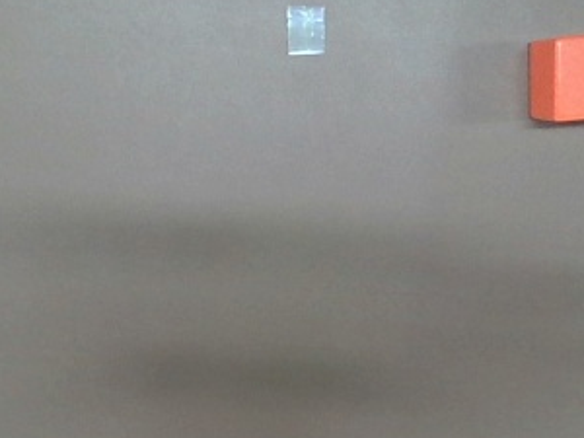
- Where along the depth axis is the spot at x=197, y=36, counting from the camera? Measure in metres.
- around 0.511 m
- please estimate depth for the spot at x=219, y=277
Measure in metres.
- around 0.536 m
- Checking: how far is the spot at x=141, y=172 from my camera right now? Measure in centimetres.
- around 52.4 cm
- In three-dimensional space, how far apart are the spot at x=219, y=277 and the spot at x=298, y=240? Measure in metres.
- around 0.063 m
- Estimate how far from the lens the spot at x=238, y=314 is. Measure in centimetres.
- around 54.0 cm
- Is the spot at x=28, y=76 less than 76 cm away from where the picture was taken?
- yep
